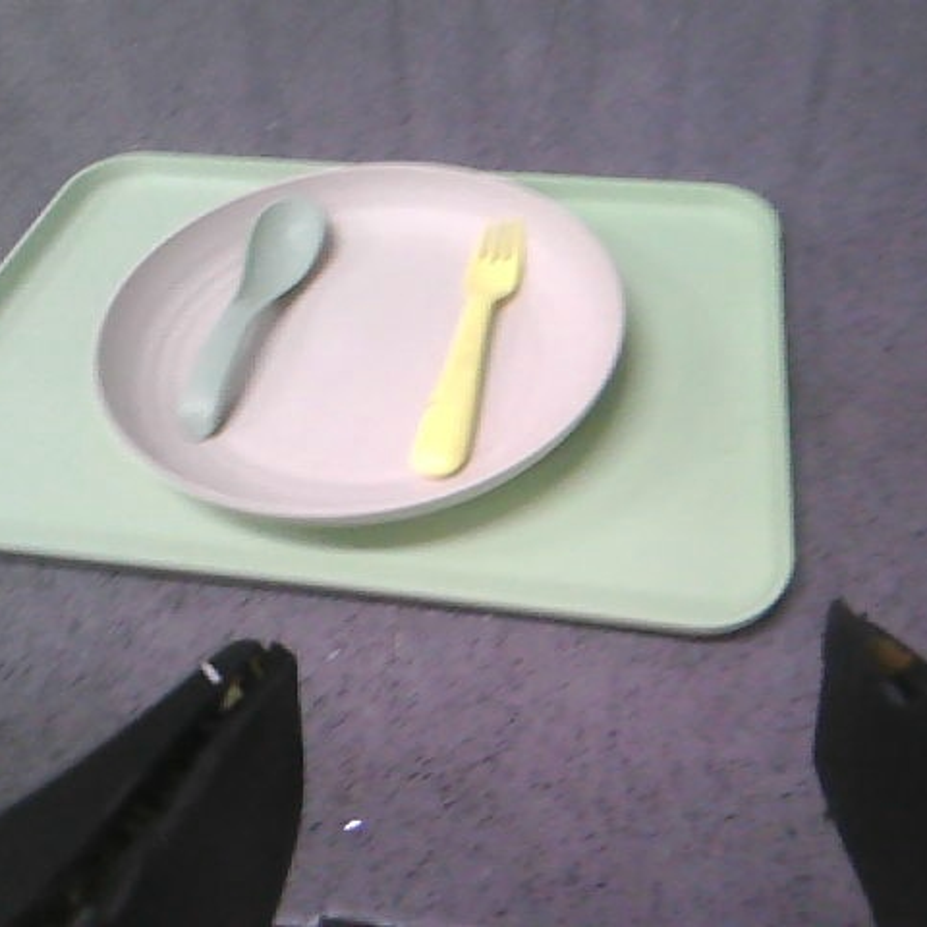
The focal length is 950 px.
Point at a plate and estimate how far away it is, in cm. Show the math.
Pixel: (313, 445)
Opposite edges: (99, 343), (620, 343)
Size in pixels = 620 - 99 = 521 px
True size ≈ 22.0 cm
Distance = focal length · true size / size in pixels = 950 · 22.0 / 521 = 40.1 cm
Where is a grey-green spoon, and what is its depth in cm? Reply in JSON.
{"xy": [288, 232], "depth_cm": 46.4}
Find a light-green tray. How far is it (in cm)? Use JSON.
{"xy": [651, 526], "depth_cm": 36.3}
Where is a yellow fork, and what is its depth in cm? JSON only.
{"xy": [493, 275], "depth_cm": 45.8}
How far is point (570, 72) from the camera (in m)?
0.591
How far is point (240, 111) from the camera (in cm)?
57.8
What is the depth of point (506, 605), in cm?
33.6
